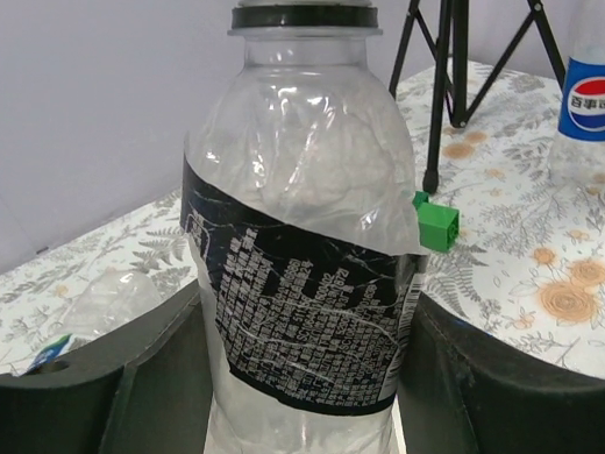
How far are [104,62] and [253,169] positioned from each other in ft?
1.798

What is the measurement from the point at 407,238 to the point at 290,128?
3.4 cm

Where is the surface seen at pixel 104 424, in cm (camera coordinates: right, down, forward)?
(-2.8, 2.7, 6.3)

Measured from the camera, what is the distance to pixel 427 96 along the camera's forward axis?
2.391 feet

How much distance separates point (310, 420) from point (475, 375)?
0.161 ft

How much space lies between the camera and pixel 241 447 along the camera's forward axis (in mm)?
117

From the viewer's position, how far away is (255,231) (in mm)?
90

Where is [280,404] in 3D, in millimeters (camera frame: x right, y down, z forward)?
(-5, 41, 105)

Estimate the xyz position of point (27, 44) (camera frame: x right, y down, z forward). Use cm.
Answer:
(-30.3, -20.0, 50.2)

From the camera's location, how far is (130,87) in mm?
580

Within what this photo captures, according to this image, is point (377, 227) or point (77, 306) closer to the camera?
point (377, 227)

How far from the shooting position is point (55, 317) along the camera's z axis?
1.617ft

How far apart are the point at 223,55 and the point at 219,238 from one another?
59.1 cm

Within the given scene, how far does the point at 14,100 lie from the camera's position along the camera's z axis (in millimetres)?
518

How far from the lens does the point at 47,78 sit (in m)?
0.526

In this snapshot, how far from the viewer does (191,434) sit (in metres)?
0.108

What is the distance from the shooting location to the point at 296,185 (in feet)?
0.289

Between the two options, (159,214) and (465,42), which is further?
(159,214)

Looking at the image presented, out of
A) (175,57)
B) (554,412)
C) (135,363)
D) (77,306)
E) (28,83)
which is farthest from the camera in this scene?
(175,57)

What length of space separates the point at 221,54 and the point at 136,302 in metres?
0.357

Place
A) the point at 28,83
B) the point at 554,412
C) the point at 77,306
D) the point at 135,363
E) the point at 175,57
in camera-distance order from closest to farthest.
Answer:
the point at 554,412
the point at 135,363
the point at 77,306
the point at 28,83
the point at 175,57

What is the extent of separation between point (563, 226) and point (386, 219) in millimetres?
424

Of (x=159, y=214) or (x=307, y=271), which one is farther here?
(x=159, y=214)
